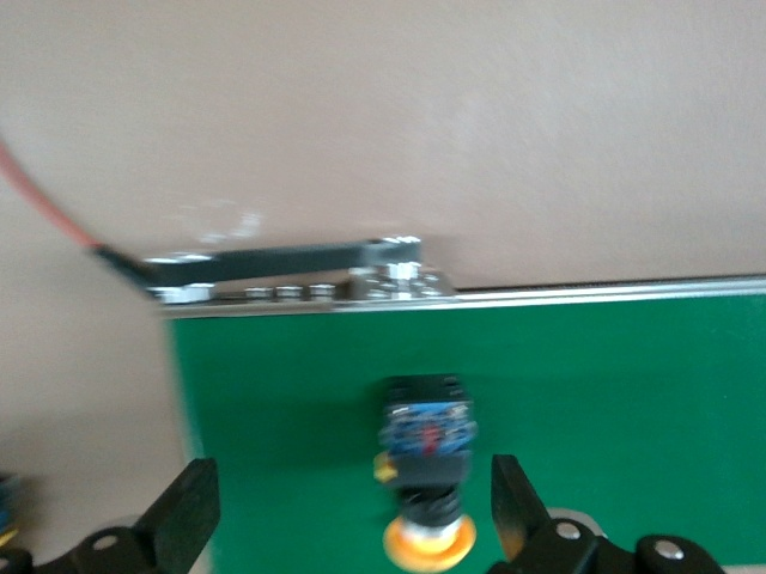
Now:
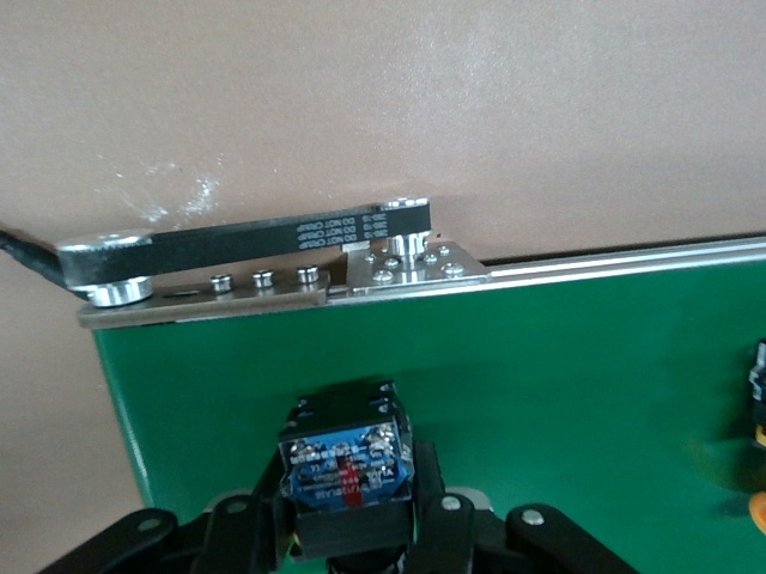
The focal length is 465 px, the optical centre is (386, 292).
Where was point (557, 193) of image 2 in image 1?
[528, 236]
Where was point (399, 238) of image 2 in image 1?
[395, 266]
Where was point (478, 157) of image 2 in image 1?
[463, 205]
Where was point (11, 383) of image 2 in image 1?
[88, 362]
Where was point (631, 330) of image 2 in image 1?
[566, 346]
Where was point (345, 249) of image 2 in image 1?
[351, 272]
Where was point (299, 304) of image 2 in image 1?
[316, 309]
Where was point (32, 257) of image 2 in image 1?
[117, 265]
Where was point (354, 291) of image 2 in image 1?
[357, 303]
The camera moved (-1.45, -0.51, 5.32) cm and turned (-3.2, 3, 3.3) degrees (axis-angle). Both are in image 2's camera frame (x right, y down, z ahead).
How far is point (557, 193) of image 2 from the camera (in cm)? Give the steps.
Same point in image 1: (528, 236)
Lens distortion: small
Corrected for the turn = (528, 236) rotated by (3.2, -3, -3.3) degrees = (499, 203)
Disparity in x = 499 - 557 = -58 px
Pixels from centre = 499 - 386 = 113 px
Depth = (focal length · move right - pixels from centre · move ahead) / disparity = (465 · (-1.45) - 113 · 5.32) / (-58) = (-674.25 - 601.16) / (-58) = -1275.41 / (-58) = 22.0 cm
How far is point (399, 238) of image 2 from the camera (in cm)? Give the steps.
Same point in image 1: (395, 266)
Lens distortion: small
Corrected for the turn = (395, 266) rotated by (3.2, -3, -3.3) degrees = (368, 240)
Disparity in x = 368 - 399 = -31 px
Pixels from centre = 368 - 386 = -18 px
Depth = (focal length · move right - pixels from centre · move ahead) / disparity = (465 · (-1.45) - (-18) · 5.32) / (-31) = (-674.25 - (-95.76)) / (-31) = -578.49 / (-31) = 18.7 cm
